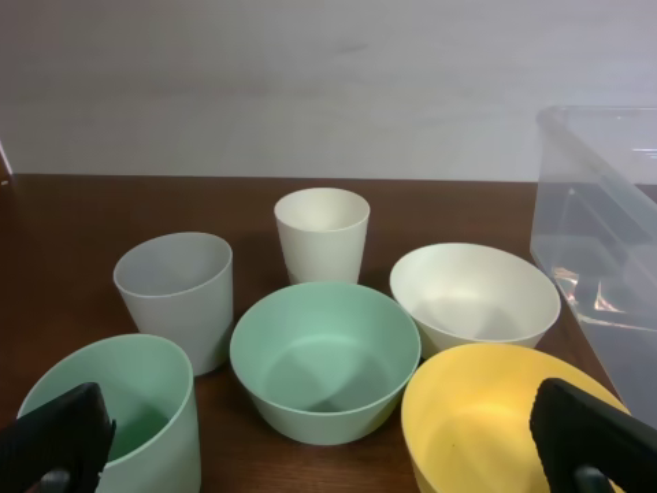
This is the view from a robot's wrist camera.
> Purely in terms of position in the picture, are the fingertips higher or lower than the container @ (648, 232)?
lower
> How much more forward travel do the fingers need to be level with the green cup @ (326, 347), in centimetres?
roughly 19.5 cm
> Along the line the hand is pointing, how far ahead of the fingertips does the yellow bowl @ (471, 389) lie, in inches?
roughly 5.5 in
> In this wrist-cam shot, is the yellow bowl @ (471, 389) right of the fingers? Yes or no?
yes
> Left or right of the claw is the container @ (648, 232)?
right
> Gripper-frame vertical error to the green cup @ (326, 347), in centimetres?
down: 14.1 cm
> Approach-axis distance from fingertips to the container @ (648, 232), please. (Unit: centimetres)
roughly 14.2 cm
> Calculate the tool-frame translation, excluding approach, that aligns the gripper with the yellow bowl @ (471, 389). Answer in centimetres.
right: 9.2 cm, then down: 13.0 cm
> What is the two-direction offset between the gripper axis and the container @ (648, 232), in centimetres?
right: 17.0 cm, then down: 2.3 cm
